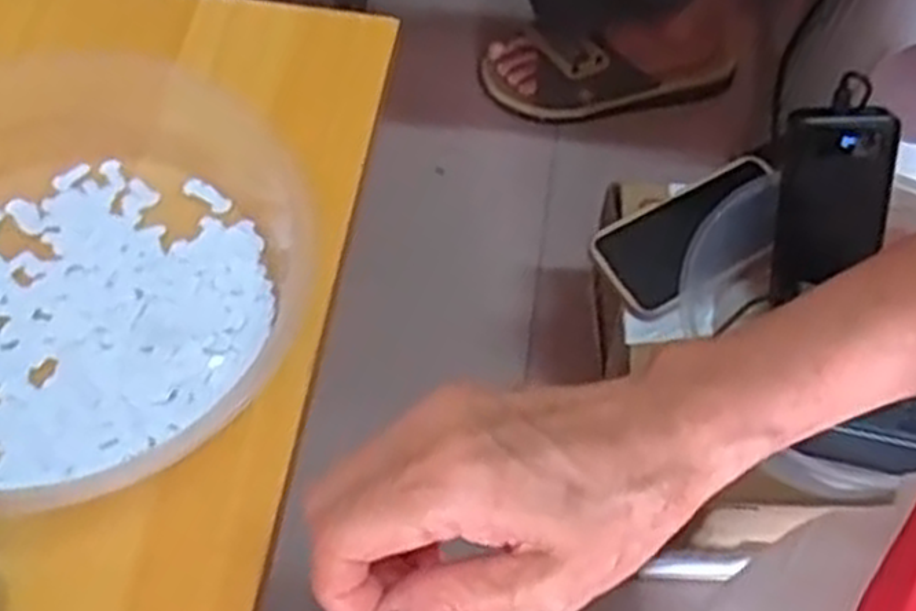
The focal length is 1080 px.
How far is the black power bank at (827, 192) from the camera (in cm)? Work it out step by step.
Edges: (808, 110), (791, 299)
True size ≈ 13.1 cm
Apparent size = √((808 - 791)² + (299 - 110)²) = 190 px
Depth = focal length · true size / apparent size = 1080 · 13.1 / 190 = 74.5 cm
